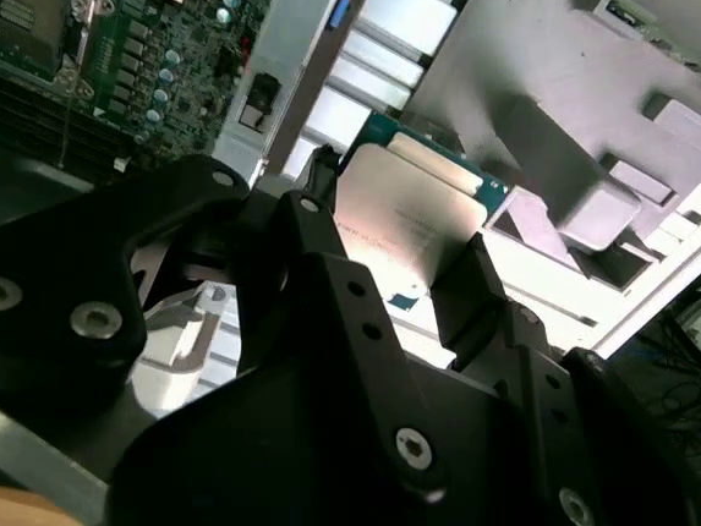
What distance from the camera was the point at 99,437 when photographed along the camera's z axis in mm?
62

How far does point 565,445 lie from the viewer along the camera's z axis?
0.08 metres

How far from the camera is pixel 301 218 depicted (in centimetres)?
10.5

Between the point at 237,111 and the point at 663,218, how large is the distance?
343 millimetres

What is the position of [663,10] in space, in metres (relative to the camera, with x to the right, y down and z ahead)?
(0.189, -0.152, 0.285)

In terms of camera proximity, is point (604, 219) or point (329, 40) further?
point (329, 40)

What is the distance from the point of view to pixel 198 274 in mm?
107

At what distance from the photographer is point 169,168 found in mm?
105

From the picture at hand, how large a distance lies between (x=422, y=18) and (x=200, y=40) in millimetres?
137

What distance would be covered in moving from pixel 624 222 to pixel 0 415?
0.23m

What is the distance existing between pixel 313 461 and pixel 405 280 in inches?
3.65

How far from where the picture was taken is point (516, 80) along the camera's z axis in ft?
1.01

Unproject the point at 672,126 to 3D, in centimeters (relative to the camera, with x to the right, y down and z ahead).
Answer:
(21.3, -9.0, 31.5)

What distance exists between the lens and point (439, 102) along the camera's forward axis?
31.9 centimetres

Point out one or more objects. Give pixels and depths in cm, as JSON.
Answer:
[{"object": "cpu", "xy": [405, 220], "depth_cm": 14.6}]

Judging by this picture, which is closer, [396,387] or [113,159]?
[396,387]

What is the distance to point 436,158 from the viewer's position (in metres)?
0.14

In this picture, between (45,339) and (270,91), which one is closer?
(45,339)
